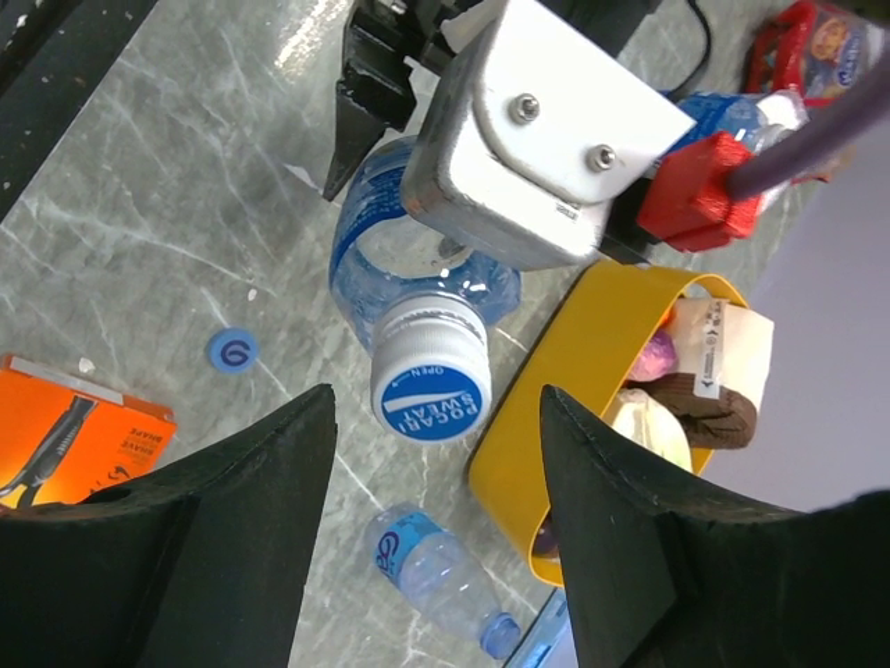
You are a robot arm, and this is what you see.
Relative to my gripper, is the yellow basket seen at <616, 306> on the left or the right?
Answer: right
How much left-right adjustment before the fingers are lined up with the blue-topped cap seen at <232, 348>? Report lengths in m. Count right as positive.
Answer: -0.148
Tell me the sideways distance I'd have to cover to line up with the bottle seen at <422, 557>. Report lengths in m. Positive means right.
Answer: -0.023
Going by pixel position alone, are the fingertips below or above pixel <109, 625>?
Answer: above
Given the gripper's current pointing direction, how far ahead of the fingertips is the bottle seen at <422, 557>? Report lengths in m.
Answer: 0.063
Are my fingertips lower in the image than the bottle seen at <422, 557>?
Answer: no
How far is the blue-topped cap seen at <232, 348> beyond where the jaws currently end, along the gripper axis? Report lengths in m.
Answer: 0.147
